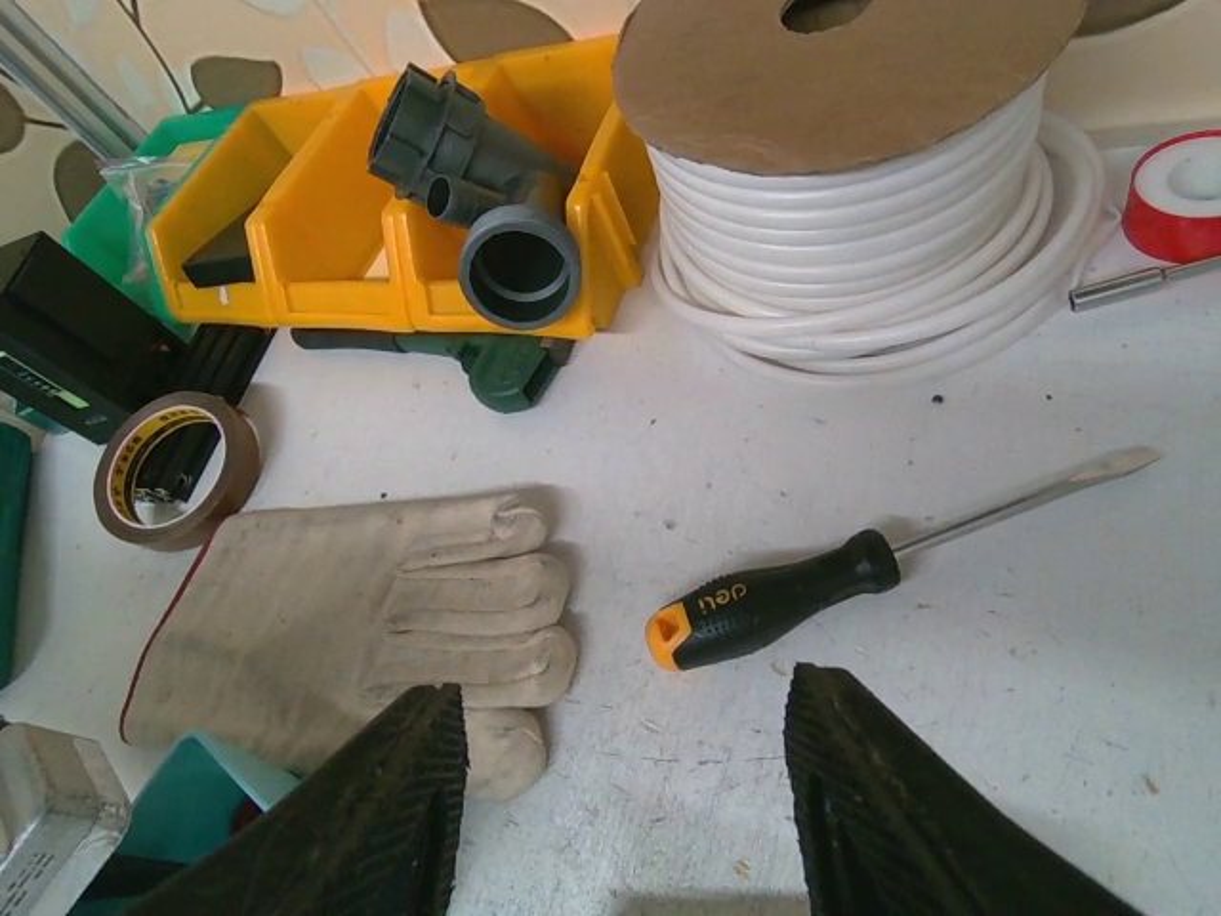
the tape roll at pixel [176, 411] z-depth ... 46.4 cm
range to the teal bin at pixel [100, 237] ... 58.7 cm
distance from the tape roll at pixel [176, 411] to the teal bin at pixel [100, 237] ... 23.3 cm
